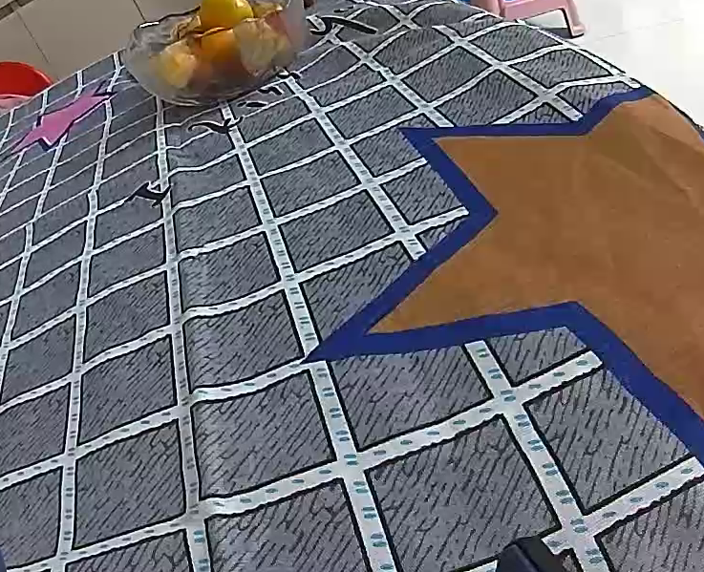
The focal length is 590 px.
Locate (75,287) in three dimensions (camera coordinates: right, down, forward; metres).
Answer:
(-0.118, -0.001, 0.236)

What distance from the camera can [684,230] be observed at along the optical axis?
6.33 inches

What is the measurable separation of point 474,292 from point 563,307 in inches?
1.08

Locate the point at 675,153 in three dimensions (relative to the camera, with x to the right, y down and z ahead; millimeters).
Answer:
(115, -49, 182)

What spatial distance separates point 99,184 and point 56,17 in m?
1.332

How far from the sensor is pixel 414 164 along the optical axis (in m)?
0.231

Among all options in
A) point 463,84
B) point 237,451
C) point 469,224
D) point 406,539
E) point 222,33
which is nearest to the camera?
point 406,539

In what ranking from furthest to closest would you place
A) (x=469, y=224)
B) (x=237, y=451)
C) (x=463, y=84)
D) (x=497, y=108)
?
(x=463, y=84), (x=497, y=108), (x=469, y=224), (x=237, y=451)

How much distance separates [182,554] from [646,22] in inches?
78.83

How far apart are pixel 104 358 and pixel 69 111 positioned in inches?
14.16

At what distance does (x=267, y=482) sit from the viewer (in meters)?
0.141

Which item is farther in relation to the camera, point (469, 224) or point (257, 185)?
point (257, 185)

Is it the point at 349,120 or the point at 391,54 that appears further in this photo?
the point at 391,54

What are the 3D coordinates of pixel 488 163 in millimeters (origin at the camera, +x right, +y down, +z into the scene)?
(52, -47, 216)

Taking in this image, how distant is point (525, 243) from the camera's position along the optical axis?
180 mm

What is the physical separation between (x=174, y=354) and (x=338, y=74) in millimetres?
204

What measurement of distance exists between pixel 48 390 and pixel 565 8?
180.9 cm

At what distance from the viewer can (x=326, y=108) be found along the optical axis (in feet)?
0.952

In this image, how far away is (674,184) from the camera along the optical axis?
17.4 centimetres

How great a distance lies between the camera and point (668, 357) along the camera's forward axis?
135 millimetres

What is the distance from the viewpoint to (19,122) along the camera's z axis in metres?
0.506

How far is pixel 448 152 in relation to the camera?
0.753 ft

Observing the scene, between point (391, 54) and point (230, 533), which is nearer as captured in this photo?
point (230, 533)
